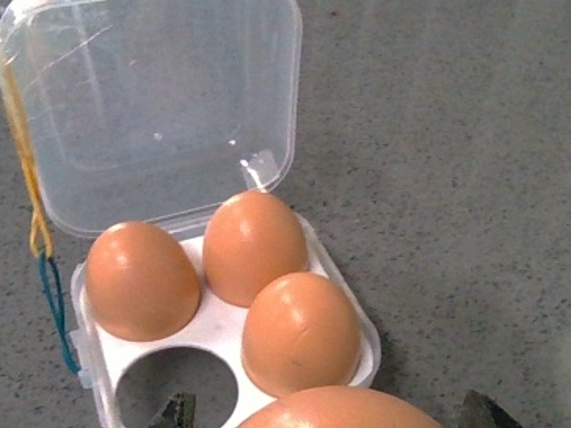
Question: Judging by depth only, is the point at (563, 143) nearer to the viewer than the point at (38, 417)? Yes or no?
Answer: no

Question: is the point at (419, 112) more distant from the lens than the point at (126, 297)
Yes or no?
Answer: yes

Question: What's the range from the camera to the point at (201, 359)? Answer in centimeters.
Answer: 23.0

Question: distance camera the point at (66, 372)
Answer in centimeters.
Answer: 25.3

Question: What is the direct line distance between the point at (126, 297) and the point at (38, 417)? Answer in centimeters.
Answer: 6.5

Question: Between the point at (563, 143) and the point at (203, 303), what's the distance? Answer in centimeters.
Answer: 26.3

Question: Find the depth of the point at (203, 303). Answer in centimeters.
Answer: 24.6

